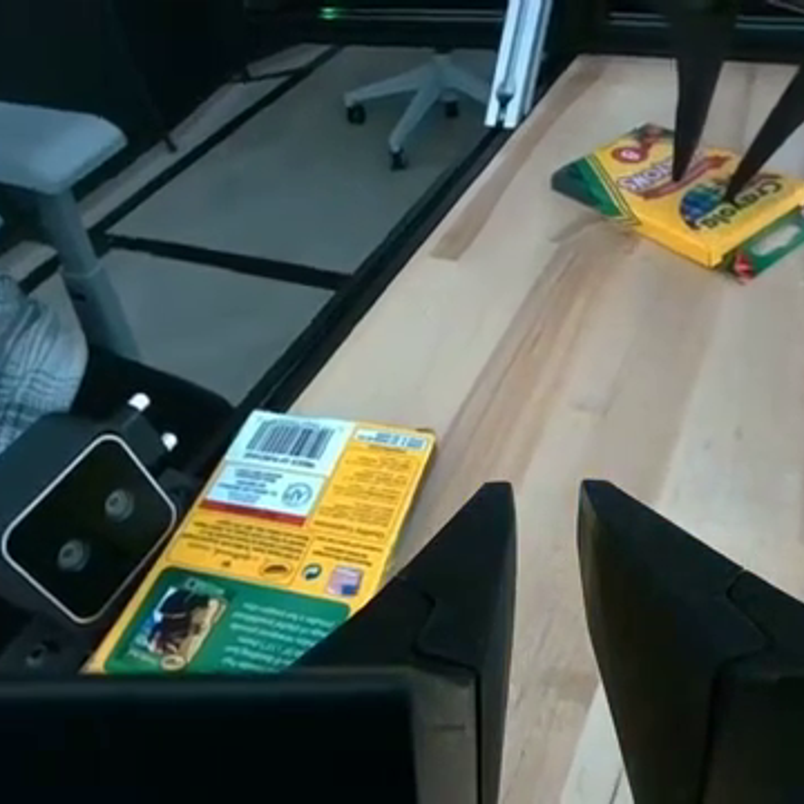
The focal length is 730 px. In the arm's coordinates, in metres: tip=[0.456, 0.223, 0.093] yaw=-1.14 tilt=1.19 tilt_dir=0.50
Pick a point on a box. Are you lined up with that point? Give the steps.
Box: at (266, 570)
Where the gripper would land, going straight down: (597, 773)
Error right in the picture ≈ -0.090 m
Error up in the picture ≈ 0.057 m
Picture right, in the arm's axes = (cos(yaw), sin(yaw)) = (cos(-1.14), sin(-1.14)) = (0.418, -0.909)
Picture up, in the arm's axes = (-sin(yaw), cos(yaw)) = (0.909, 0.418)
Move = error right × picture right + error up × picture up = -0.090 × (0.418, -0.909) + 0.057 × (0.909, 0.418) = (0.014, 0.106) m
Target = tip + move = (0.456, 0.223) + (0.014, 0.106) = (0.470, 0.329) m
Length of the move = √(0.014² + 0.106²) = 0.107 m
Lined up (within 0.02 m)? 0.107 ≥ 0.02, so no
